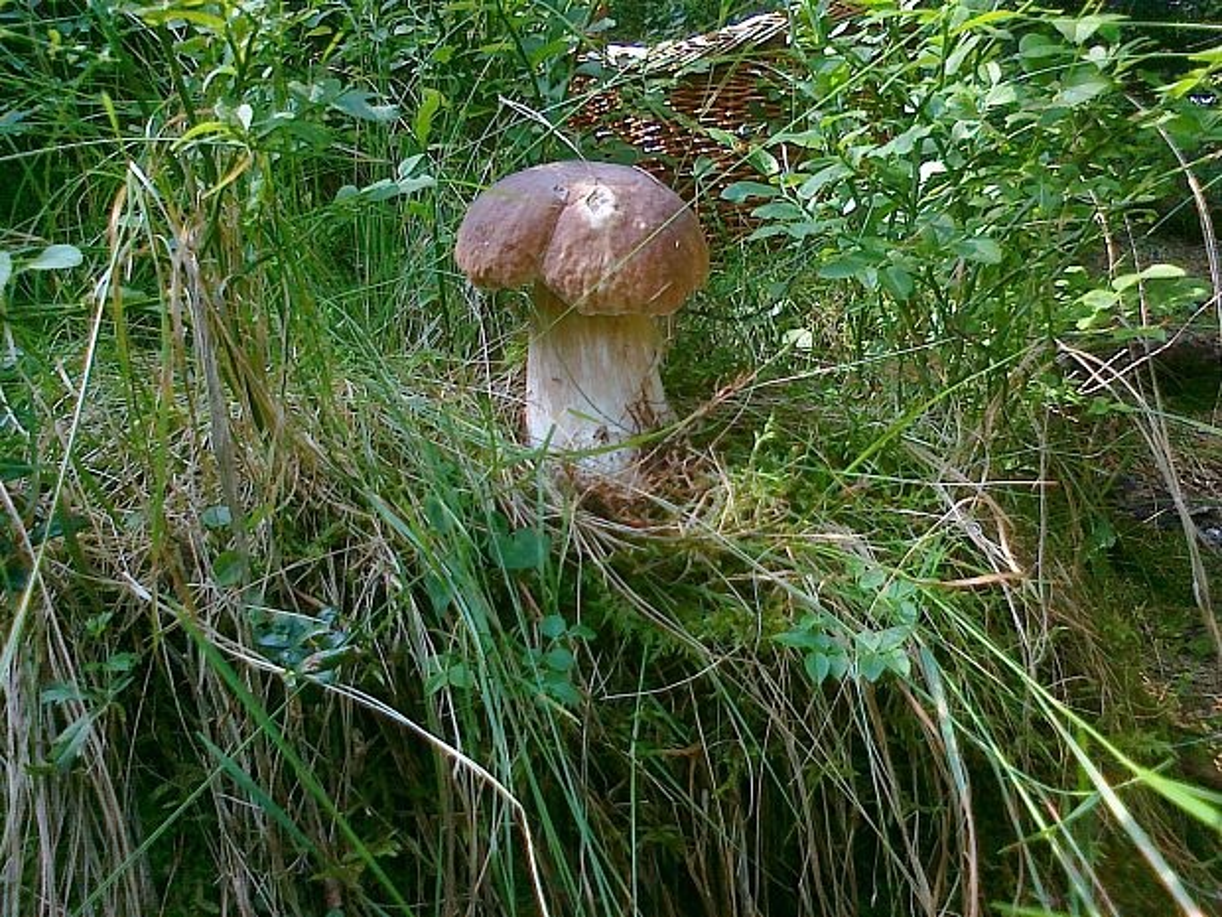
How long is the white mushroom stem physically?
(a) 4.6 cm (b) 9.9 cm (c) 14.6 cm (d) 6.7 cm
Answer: b
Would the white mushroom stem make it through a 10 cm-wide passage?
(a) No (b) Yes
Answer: b
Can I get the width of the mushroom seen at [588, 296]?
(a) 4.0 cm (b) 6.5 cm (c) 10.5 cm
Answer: c
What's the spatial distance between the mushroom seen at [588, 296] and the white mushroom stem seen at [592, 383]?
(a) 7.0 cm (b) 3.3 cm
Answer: a
